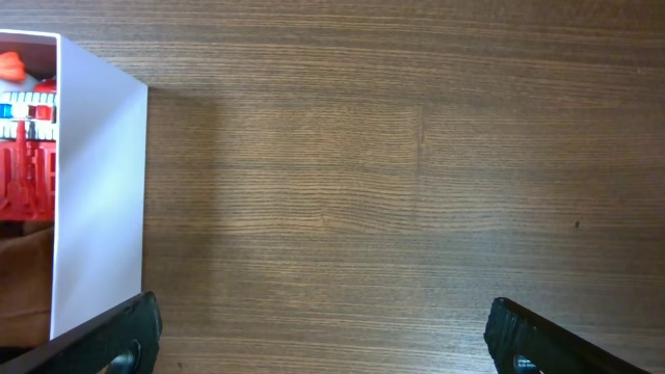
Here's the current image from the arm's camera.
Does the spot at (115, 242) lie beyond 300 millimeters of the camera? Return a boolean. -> false
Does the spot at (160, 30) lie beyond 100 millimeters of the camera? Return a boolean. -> true
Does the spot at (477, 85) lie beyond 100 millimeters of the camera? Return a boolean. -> true
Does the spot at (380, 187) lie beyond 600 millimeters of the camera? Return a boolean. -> false
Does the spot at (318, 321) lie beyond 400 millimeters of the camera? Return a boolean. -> false
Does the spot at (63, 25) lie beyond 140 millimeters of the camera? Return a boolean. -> true
